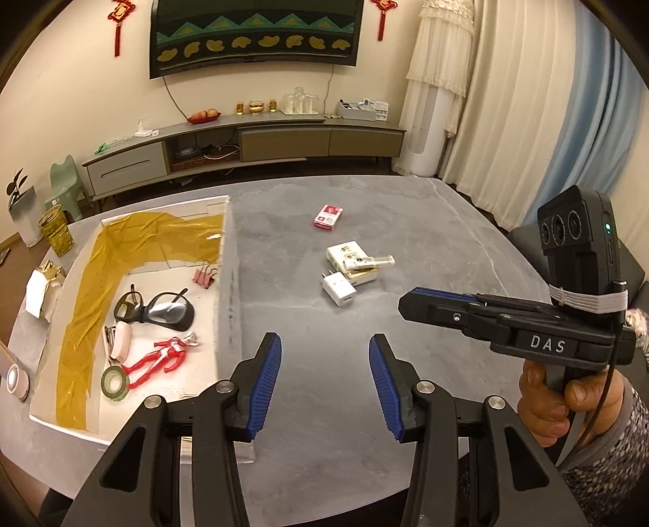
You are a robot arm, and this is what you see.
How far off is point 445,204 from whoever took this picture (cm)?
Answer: 59.5 centimetres, roughly.
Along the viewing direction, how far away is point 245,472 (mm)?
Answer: It's about 176 millimetres away.
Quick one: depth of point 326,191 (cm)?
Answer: It's about 56.1 centimetres away.
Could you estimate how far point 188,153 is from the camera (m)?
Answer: Close to 1.261 metres.
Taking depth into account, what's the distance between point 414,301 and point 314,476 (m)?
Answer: Just about 0.194 metres.
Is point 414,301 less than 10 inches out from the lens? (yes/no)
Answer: yes
